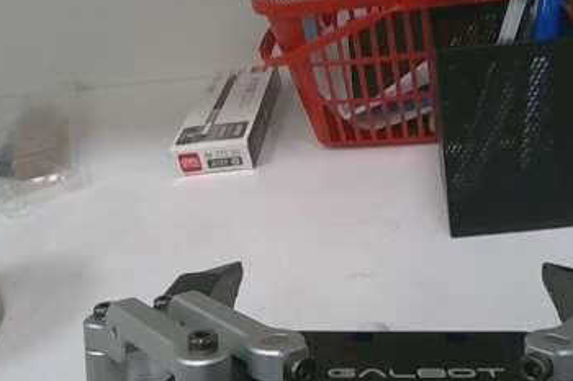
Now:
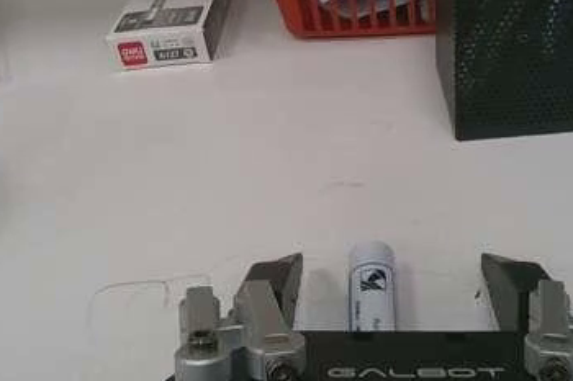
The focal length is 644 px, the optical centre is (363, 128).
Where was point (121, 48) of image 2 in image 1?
[181, 158]
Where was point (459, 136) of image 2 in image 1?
[454, 233]
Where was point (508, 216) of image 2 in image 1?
[490, 301]
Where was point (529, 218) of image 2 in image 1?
[507, 303]
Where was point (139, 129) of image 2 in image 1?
[196, 228]
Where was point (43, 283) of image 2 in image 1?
hidden
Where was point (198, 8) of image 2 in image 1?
[244, 123]
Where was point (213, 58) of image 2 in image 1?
[256, 165]
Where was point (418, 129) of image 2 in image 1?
[422, 227]
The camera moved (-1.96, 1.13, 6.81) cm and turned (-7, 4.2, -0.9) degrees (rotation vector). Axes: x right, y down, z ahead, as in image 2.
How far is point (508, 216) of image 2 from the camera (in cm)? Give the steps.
Match in image 1: (490, 301)
Lens distortion: small
Corrected for the turn = (490, 301) rotated by (7, -4.2, 0.9) degrees = (437, 219)
Shift in x = 437 - 508 = -71 px
Pixels from centre = 437 - 363 = 74 px
Depth = (focal length * move right - pixels from centre * move ahead) / shift = (644 * (-1.96) - 74 * 6.81) / (-71) = (-1262.24 - 503.94) / (-71) = -1766.18 / (-71) = 24.9 cm
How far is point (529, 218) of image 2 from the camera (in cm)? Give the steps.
Match in image 1: (507, 303)
Lens distortion: small
Corrected for the turn = (507, 303) rotated by (7, -4.2, 0.9) degrees = (453, 221)
Shift in x = 453 - 529 = -76 px
Pixels from centre = 453 - 363 = 90 px
Depth = (focal length * move right - pixels from centre * move ahead) / shift = (644 * (-1.96) - 90 * 6.81) / (-76) = (-1262.24 - 612.9) / (-76) = -1875.14 / (-76) = 24.7 cm
